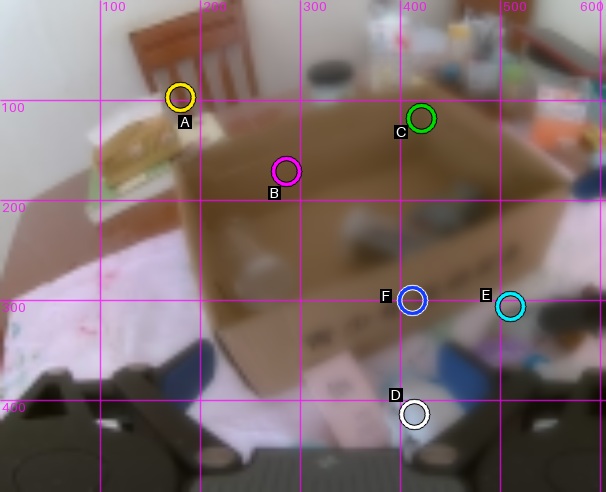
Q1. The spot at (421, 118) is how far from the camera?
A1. Approx. 0.415 m

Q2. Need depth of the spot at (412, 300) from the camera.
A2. Approx. 0.257 m

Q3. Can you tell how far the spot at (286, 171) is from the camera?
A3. Approx. 0.409 m

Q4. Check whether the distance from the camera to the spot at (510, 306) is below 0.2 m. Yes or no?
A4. No

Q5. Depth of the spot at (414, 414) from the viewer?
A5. Approx. 0.198 m

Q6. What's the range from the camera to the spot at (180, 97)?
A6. Approx. 1.177 m

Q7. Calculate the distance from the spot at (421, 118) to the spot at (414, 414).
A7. Approx. 0.340 m

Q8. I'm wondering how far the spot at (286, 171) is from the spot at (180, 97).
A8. Approx. 0.968 m

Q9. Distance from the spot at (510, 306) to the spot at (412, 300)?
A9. Approx. 0.115 m

